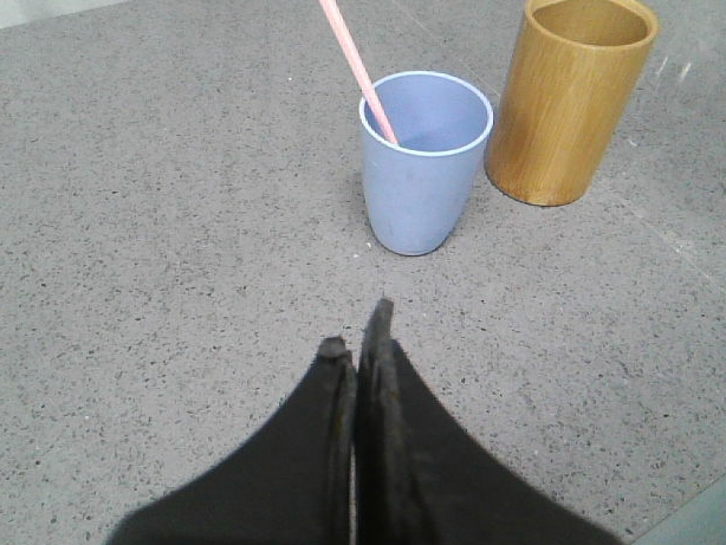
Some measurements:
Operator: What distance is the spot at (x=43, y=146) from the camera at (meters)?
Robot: 0.465
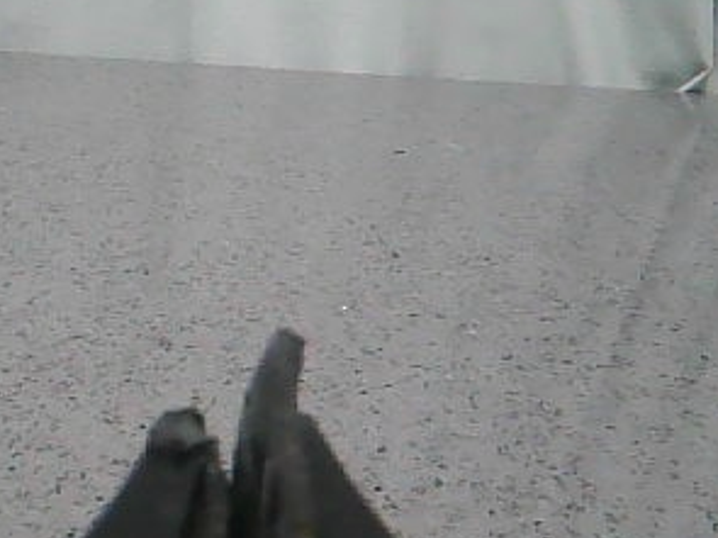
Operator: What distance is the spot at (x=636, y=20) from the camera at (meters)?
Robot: 0.794
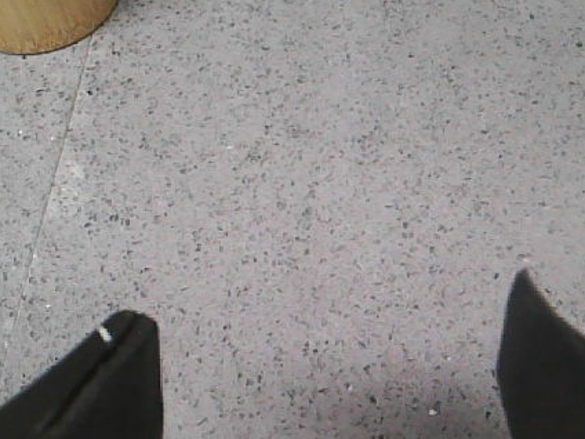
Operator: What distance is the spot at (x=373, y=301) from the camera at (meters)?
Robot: 0.270
